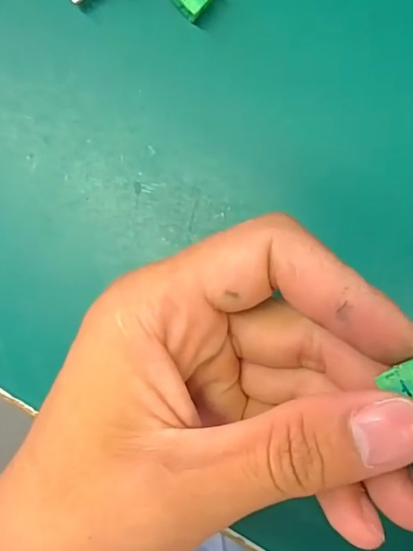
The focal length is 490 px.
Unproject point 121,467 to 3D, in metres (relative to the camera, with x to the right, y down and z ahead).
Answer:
(-0.021, 0.048, 0.115)

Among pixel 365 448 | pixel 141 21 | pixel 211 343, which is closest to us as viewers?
pixel 365 448

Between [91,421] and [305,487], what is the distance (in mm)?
56

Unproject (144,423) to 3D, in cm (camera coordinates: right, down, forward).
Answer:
(-1.6, 3.8, 12.1)

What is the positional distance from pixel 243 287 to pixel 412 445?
5.5cm

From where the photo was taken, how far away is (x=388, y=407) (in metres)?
0.109

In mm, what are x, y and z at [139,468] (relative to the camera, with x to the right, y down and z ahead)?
(-16, 47, 114)

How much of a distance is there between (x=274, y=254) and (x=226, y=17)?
0.109m

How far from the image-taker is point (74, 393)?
12.6 centimetres

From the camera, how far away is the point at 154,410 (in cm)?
12.2

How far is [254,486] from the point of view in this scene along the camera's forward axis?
0.109m

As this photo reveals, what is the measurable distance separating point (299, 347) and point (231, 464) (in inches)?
1.59

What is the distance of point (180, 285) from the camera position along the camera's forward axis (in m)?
0.125

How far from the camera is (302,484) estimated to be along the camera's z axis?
4.30 inches

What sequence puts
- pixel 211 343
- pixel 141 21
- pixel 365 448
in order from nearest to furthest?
pixel 365 448
pixel 211 343
pixel 141 21

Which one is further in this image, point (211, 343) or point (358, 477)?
point (211, 343)

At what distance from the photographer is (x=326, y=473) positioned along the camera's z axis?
0.358 ft

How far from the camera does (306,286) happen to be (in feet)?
0.399

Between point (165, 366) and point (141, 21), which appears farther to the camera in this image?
point (141, 21)

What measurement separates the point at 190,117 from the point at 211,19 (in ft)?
0.116

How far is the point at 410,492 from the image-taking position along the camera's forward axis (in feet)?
0.377

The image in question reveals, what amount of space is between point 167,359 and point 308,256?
44 mm

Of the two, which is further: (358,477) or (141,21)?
(141,21)
